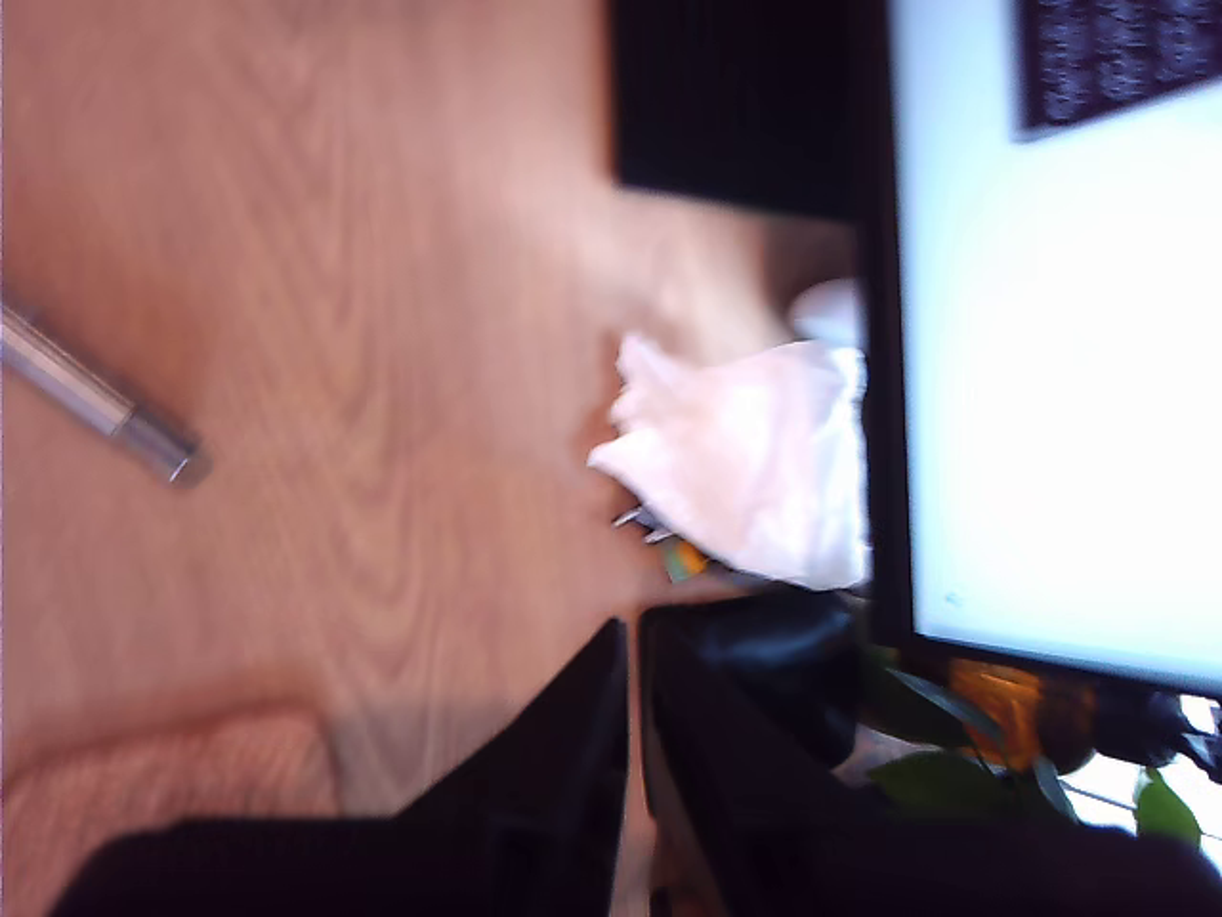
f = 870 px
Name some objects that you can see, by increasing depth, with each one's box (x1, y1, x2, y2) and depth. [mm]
1. computer monitor: [859, 0, 1222, 697], 255 mm
2. brown cloth: [4, 707, 338, 917], 267 mm
3. silver metal pen: [0, 304, 210, 487], 285 mm
4. green leafy plant: [861, 648, 1201, 846], 366 mm
5. white tissue: [588, 334, 867, 590], 370 mm
6. black glossy object: [638, 586, 861, 768], 399 mm
7. white round object: [789, 279, 865, 352], 408 mm

